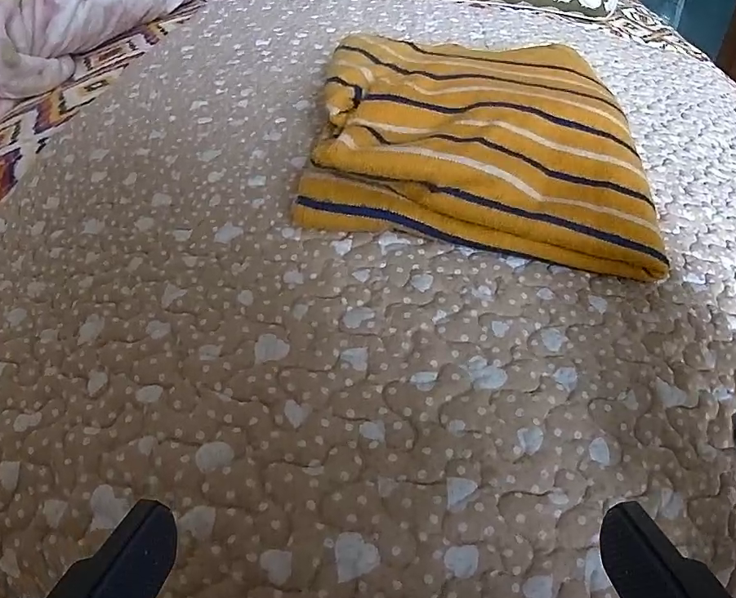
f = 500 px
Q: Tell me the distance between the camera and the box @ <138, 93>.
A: Not visible.
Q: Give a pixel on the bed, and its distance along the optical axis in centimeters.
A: <394, 433>, 19.8 centimetres
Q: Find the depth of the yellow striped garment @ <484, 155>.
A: About 26.9 centimetres.
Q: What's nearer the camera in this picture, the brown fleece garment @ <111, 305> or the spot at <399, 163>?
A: No brown fleece garment visible.
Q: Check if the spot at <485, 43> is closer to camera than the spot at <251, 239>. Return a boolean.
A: False
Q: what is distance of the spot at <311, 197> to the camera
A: About 28.2 centimetres.
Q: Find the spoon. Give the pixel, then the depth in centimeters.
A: Can't see any spoon.
